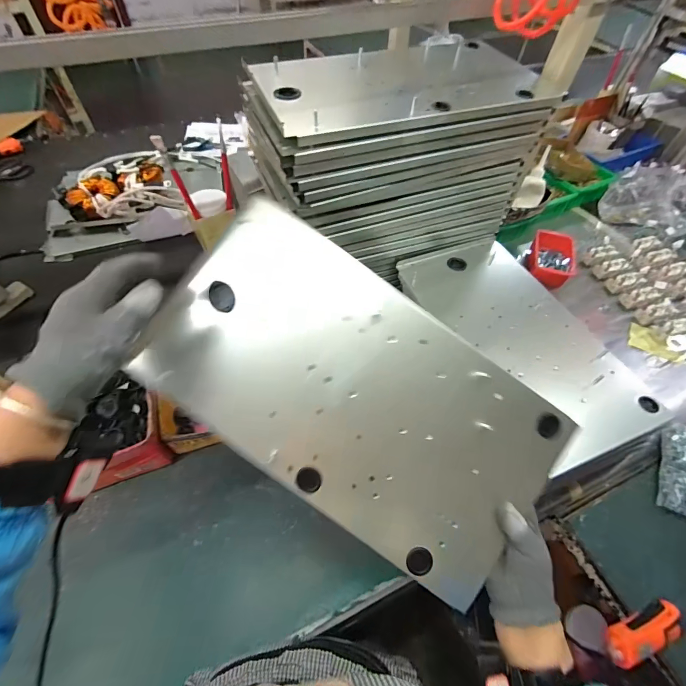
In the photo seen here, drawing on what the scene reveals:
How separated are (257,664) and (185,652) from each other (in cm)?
17.4

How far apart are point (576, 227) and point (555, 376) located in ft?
2.489

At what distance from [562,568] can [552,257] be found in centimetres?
77.8

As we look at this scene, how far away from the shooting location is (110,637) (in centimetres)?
49.9

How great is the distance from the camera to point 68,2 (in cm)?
73.0

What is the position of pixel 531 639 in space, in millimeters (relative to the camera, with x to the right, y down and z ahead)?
(195, 307, 367)

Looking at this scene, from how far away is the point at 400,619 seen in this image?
1032 mm

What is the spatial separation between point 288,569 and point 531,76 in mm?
938

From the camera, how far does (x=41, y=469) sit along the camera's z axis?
0.302 metres

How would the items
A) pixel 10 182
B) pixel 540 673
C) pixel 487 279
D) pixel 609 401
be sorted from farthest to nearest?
pixel 10 182, pixel 487 279, pixel 609 401, pixel 540 673

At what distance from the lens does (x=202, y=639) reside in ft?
1.688

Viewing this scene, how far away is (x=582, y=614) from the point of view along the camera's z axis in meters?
0.826

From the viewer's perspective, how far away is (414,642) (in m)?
1.025

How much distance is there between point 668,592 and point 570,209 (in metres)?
0.998

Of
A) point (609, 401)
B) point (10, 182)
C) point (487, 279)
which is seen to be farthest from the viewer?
point (10, 182)

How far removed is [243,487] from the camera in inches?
24.13

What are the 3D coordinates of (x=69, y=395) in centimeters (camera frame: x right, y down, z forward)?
(-21.4, 4.1, 27.8)

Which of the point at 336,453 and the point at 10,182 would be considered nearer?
the point at 336,453

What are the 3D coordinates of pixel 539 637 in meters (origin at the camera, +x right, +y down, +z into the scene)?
(0.203, 0.305, 0.368)

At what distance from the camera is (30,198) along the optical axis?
43.89 inches

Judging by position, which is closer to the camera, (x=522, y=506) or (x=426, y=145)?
(x=522, y=506)

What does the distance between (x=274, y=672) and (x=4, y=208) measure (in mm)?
1364
